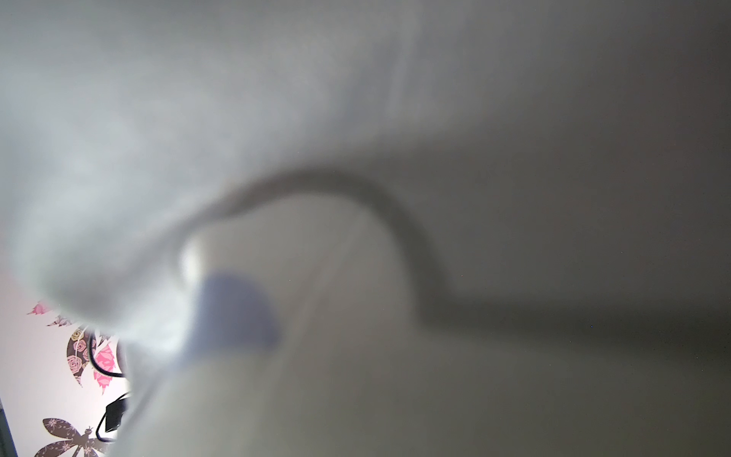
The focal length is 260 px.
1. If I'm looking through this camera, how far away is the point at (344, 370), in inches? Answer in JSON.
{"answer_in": 2.6}
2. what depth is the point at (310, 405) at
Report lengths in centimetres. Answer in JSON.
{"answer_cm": 6.3}
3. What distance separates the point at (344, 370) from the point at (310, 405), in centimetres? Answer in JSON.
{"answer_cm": 1.1}
